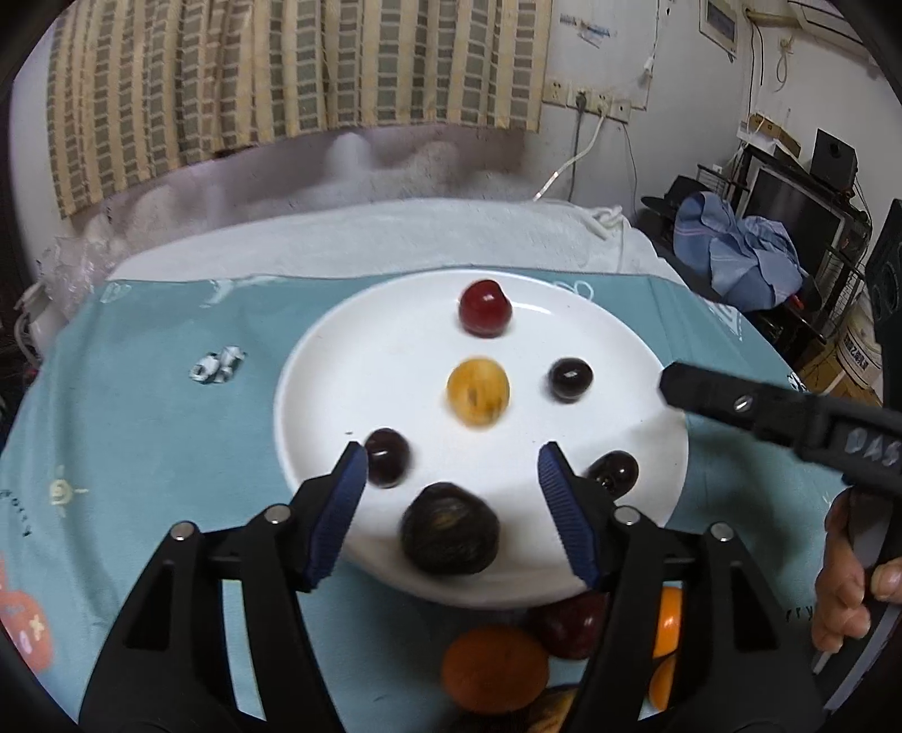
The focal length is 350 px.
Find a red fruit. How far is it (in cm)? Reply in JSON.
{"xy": [484, 309], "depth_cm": 25.5}
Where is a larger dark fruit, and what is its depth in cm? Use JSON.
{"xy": [449, 529], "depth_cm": 13.5}
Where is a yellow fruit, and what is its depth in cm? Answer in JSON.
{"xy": [478, 393], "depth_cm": 19.5}
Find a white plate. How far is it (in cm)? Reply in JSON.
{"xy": [383, 350], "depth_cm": 25.2}
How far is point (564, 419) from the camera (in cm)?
21.8
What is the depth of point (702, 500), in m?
0.170
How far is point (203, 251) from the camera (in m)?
0.385
